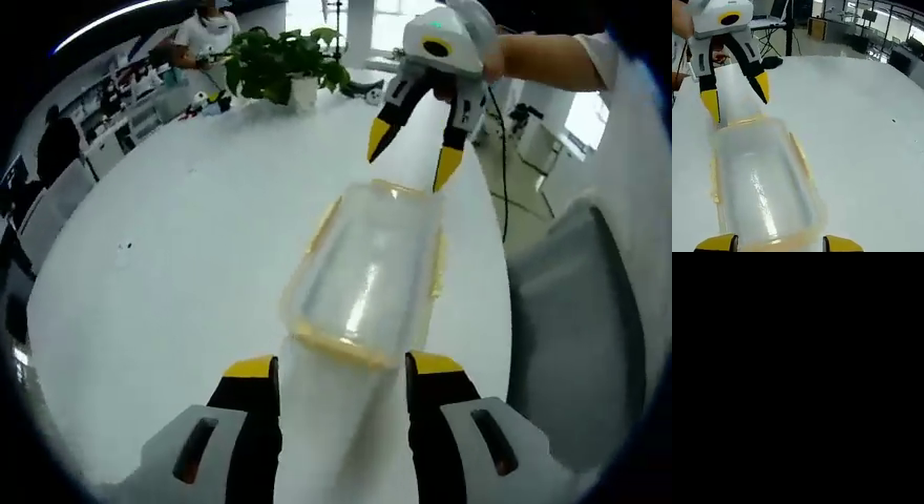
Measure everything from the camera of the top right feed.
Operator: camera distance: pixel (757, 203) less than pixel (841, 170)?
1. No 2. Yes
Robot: 2
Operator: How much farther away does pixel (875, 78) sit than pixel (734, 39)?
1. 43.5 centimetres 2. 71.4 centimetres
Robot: 1
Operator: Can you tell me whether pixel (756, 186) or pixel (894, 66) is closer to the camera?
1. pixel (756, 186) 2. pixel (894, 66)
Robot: 1
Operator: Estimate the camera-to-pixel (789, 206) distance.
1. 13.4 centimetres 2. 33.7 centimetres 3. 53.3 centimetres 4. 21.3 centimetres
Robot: 4
